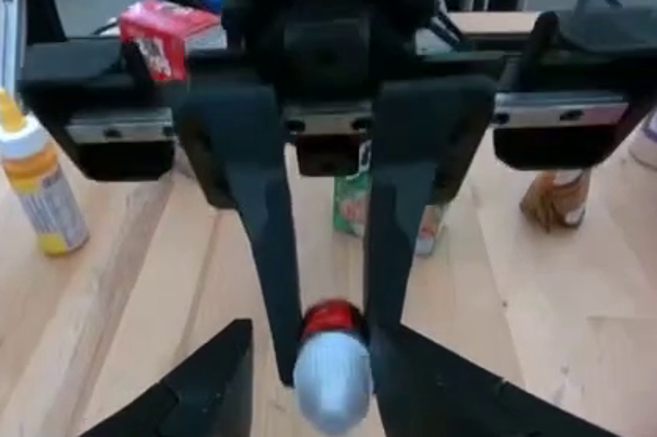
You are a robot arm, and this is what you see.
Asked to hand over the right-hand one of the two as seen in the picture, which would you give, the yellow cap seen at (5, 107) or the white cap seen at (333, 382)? The white cap
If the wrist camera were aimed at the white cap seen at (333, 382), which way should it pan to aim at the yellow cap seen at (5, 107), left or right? Left
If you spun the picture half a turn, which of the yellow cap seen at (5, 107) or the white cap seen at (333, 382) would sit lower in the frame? The yellow cap
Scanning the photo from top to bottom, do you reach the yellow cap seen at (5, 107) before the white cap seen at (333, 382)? Yes
